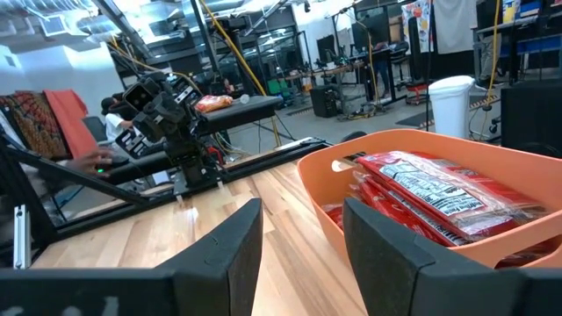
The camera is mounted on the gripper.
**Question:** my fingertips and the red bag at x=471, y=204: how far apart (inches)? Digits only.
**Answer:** 8.5

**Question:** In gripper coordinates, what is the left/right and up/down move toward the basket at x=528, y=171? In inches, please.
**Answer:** right by 9.0 / down by 1.9

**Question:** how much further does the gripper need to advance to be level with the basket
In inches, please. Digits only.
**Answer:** 6.0

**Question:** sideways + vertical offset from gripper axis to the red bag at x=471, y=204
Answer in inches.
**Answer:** right by 6.3 / down by 2.8

